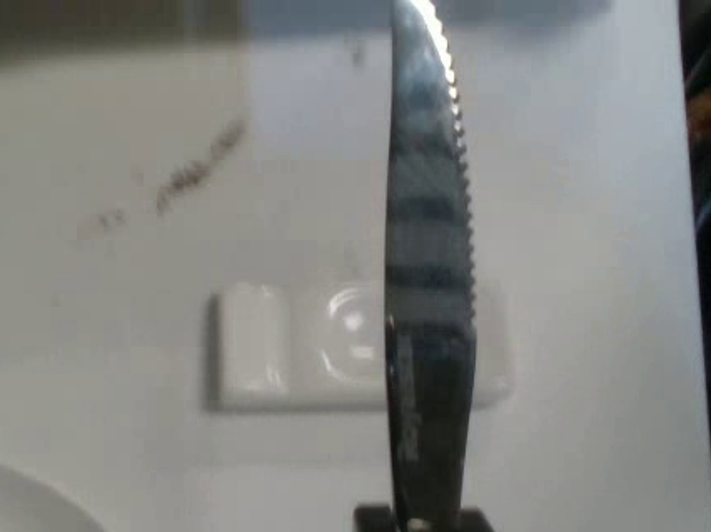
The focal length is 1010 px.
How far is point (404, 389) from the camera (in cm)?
17.3
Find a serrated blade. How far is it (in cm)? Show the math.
Pixel: (428, 207)
Edge pixels: (386, 266), (471, 266)
Apparent size = 471 - 386 = 85 px
Actual size ≈ 1.4 cm
Distance = focal length * actual size / apparent size = 1010 * 1.4 / 85 = 16.6 cm
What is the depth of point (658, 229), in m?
0.380
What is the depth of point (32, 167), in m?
0.367
